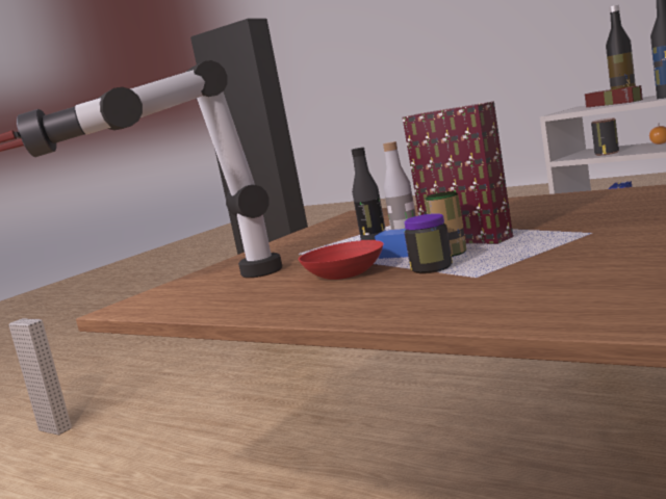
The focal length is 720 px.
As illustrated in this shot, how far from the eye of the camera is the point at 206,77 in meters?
1.475

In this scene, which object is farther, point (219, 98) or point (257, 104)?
point (257, 104)

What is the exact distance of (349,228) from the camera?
1980mm

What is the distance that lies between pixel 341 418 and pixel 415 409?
229mm

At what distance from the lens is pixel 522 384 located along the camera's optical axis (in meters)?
2.215

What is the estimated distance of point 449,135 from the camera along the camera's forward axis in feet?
4.808

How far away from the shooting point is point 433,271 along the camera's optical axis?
131.8 cm

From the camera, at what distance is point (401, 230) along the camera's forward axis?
1.524 m

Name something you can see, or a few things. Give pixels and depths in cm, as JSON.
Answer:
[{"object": "bowl", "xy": [340, 253], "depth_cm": 151.2}, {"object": "jar", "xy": [428, 243], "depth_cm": 130.4}, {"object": "bottle", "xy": [396, 189], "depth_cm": 156.1}]

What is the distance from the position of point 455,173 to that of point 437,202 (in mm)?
118

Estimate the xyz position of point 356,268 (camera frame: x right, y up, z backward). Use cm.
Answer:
(4.5, -3.7, -137.6)

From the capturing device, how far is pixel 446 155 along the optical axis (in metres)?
1.483

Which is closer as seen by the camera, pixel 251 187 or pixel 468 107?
pixel 468 107

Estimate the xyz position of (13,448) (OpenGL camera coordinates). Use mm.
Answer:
(-1107, -689, -2460)

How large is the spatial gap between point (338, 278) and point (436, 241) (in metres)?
0.211

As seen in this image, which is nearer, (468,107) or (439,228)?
(439,228)

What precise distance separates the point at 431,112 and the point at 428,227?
0.304 metres

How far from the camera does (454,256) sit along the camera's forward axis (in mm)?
1416
